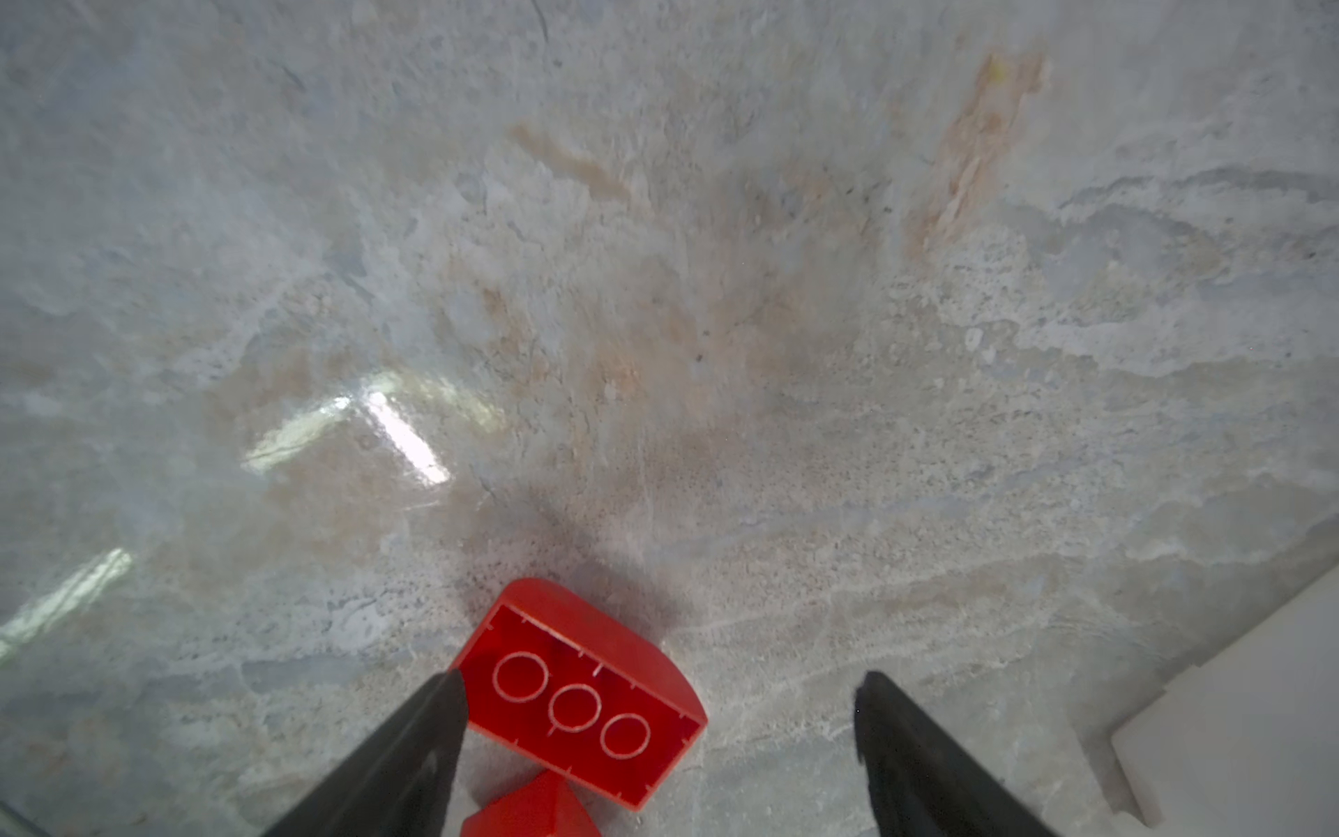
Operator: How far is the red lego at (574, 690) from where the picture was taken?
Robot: 0.120 m from the camera.
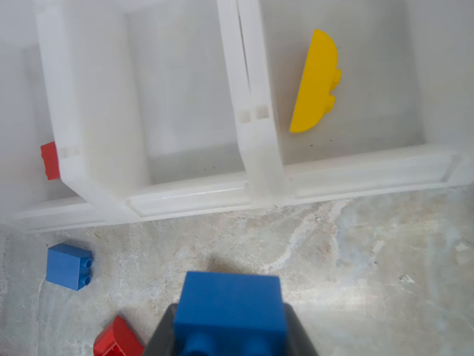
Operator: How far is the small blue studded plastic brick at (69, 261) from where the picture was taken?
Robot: 0.256 m from the camera.
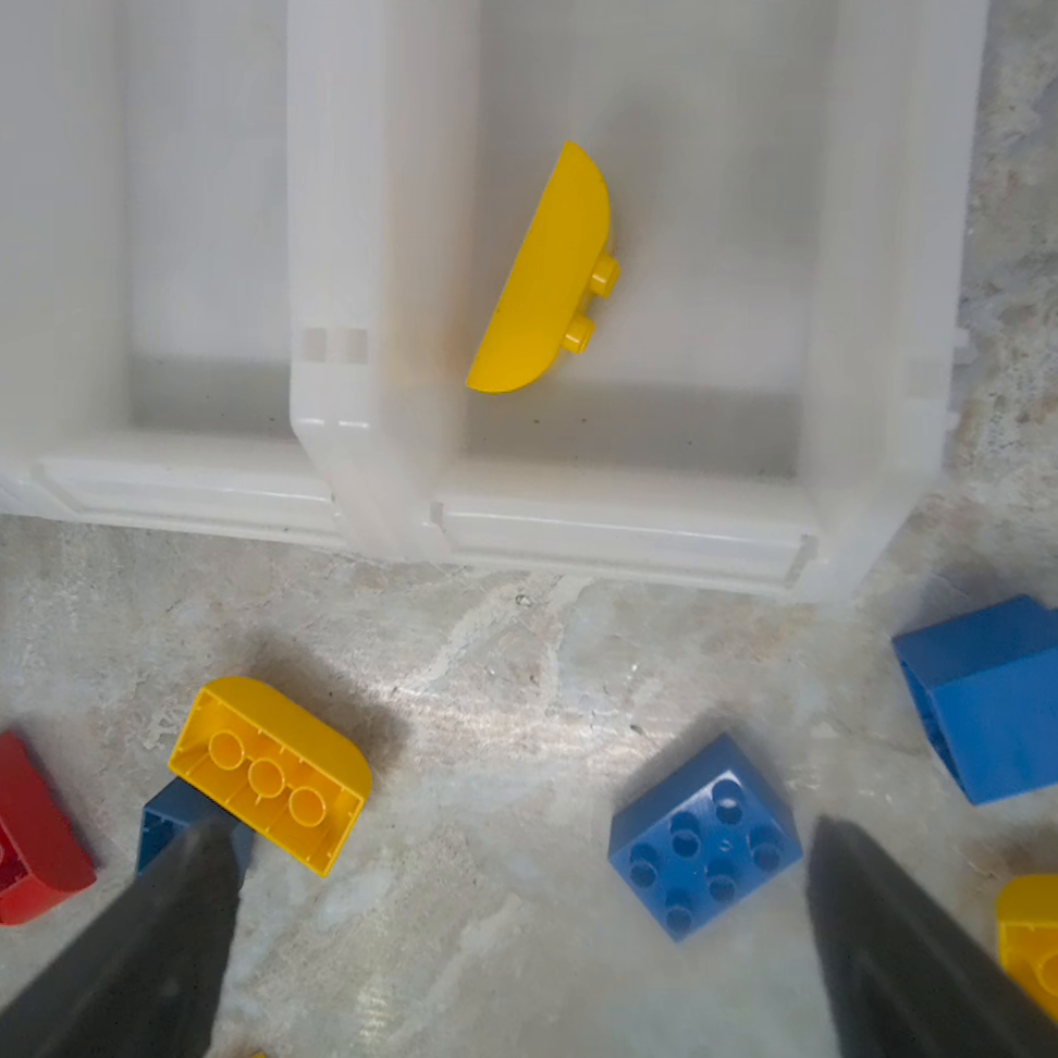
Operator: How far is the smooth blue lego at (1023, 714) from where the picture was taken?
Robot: 0.183 m from the camera.
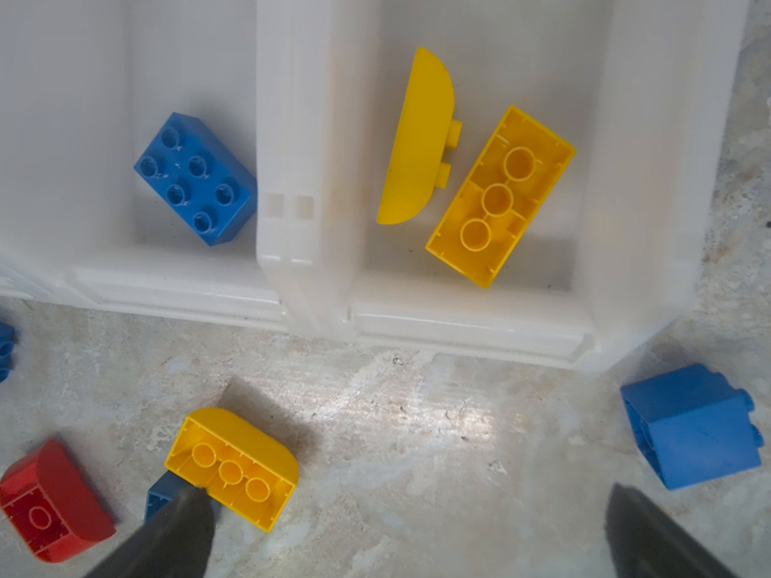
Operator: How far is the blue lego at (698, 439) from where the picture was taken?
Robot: 0.177 m from the camera.
